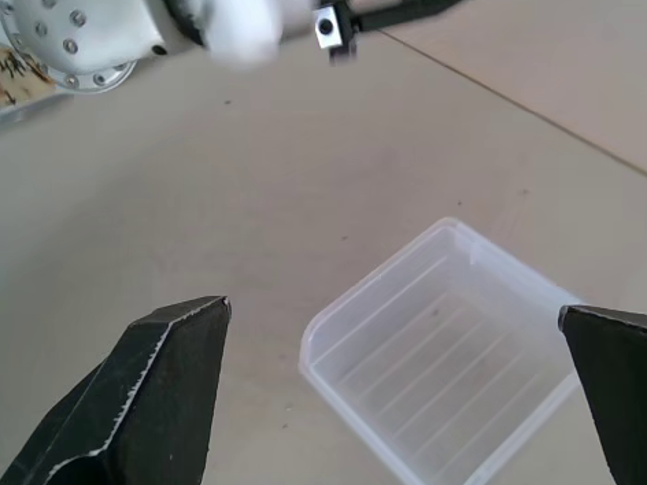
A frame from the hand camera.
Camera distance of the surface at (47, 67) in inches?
approx. 8.0 inches

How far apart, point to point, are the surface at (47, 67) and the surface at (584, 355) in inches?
approx. 8.0 inches

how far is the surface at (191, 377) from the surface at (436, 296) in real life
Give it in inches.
approx. 8.7 inches

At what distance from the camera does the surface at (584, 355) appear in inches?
approx. 3.7 inches

